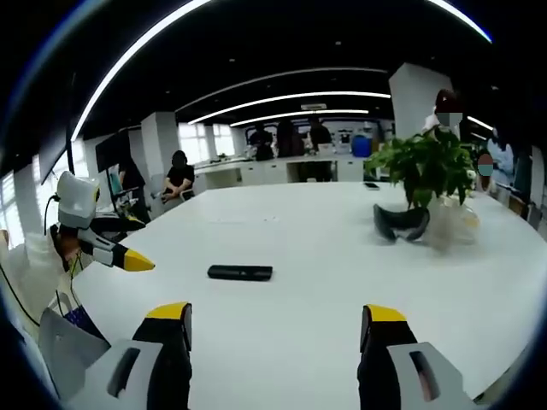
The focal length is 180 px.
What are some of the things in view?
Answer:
White table, leafy plant, dark bar-shaped object, robot grippers, people, ceiling lights
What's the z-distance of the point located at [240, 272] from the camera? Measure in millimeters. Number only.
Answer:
371
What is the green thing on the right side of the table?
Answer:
A leafy plant
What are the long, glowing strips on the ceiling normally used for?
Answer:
They are used to light up the room.
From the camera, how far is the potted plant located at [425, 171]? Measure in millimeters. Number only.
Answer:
333
